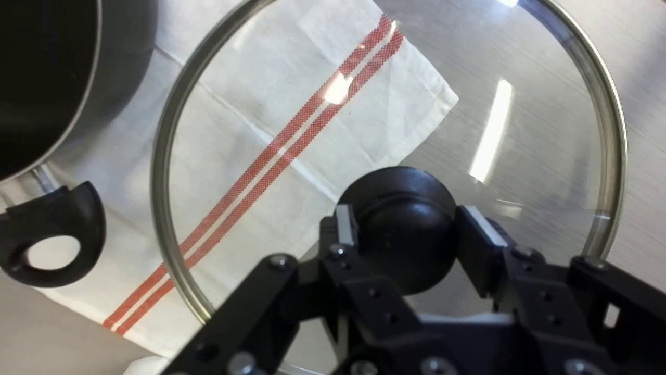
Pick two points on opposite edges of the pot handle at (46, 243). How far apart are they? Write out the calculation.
Actual span ≈ 7.0 cm
Opposite edges: (31, 285), (67, 187)
Span in pixels = √((67 − 31)² + (285 − 187)²) = 104 px
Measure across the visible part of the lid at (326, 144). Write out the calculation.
Actual span ≈ 24.5 cm
Opposite edges: (152, 172), (617, 98)
Span in pixels = √((617 − 152)² + (172 − 98)²) = 471 px
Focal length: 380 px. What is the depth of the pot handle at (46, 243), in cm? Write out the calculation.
Distance from the camera = focal length × actual span / span in pixels = 380 × 7.0 / 104 = 25.6 cm
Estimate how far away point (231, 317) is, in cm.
9.4
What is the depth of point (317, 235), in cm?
35.6
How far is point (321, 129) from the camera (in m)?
0.32
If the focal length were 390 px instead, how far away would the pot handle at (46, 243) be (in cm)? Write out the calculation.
Distance from the camera = focal length × actual span / span in pixels = 390 × 7.0 / 104 = 26.2 cm
